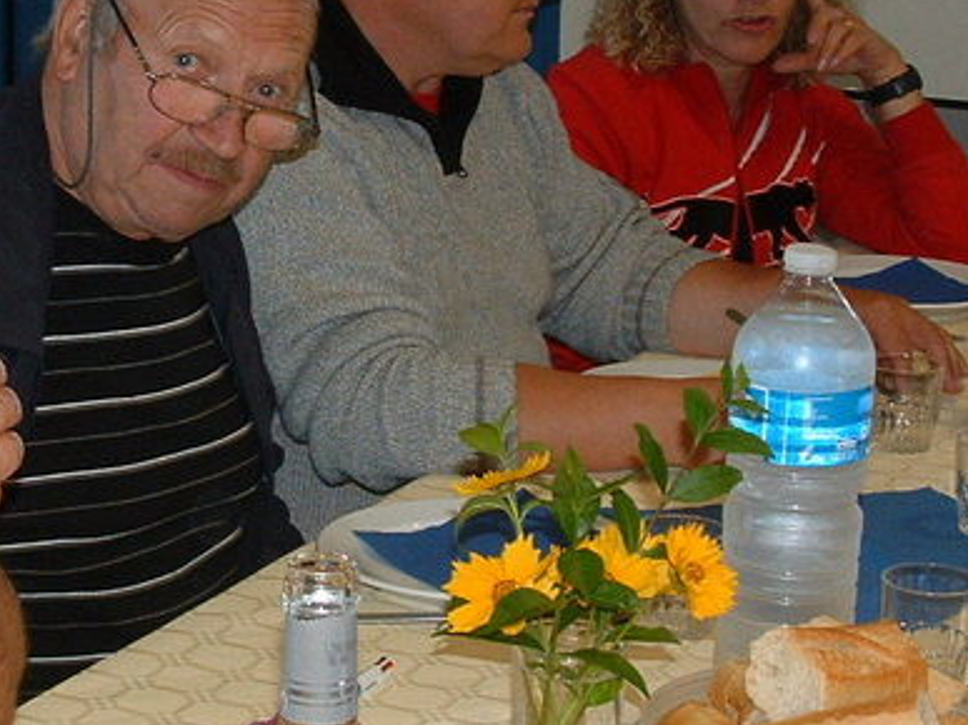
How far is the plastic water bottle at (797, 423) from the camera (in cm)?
194.8
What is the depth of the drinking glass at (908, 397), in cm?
244.9
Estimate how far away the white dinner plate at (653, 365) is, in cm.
266.2
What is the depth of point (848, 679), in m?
1.416
